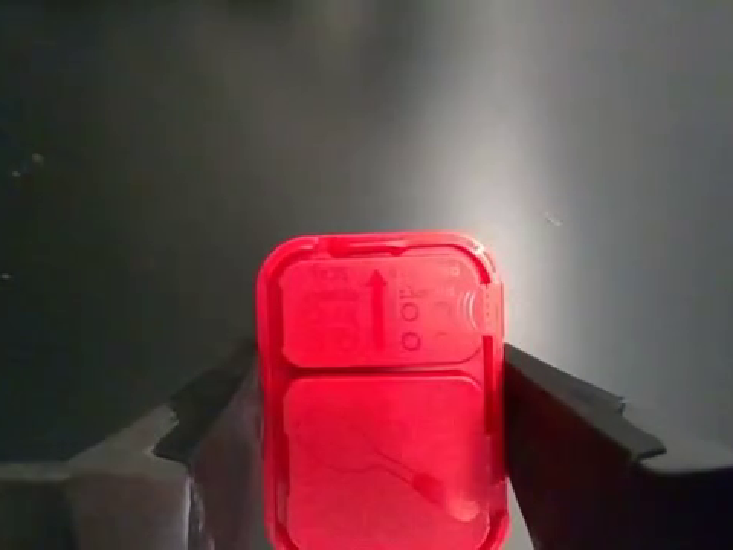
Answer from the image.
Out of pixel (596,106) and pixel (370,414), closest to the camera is pixel (370,414).
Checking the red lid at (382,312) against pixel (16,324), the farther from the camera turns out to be pixel (16,324).
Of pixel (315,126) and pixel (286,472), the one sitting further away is pixel (315,126).
